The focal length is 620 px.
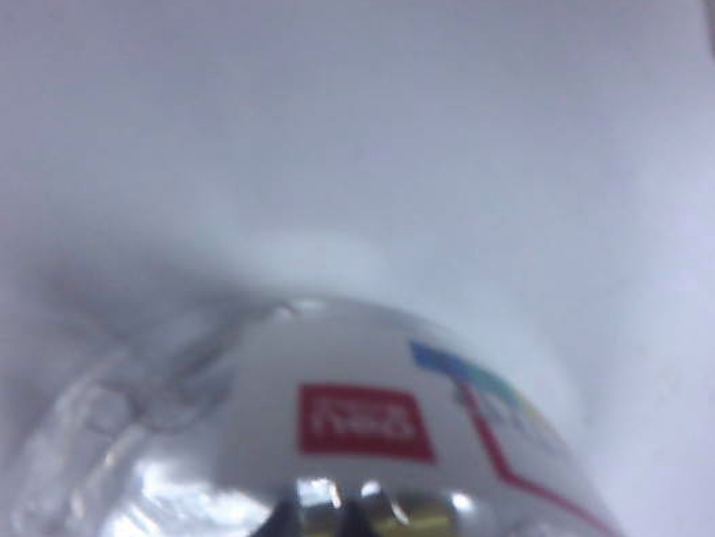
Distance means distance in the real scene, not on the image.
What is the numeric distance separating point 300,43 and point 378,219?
0.082 ft

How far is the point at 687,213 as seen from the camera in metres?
0.09

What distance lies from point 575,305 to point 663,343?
0.67 inches

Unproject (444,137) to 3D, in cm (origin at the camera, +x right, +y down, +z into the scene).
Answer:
(1.2, -1.8, 8.3)

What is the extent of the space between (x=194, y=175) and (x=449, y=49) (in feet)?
0.12

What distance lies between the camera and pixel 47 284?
3.39 inches

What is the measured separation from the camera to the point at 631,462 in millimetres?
104

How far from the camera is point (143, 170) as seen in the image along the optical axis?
0.269 ft

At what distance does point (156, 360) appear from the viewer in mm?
91

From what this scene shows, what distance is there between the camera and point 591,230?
90 mm

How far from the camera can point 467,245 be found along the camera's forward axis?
0.291 feet

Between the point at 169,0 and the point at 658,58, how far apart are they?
0.207 feet

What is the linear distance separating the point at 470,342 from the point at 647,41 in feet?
0.16

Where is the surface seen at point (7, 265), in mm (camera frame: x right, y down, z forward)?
(-47, 0, 85)

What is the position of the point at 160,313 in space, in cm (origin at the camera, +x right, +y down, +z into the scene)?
(-2.8, 0.6, 8.9)

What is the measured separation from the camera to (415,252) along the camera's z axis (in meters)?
0.09

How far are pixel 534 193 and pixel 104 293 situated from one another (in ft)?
0.20

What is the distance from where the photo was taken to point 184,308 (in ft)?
0.29
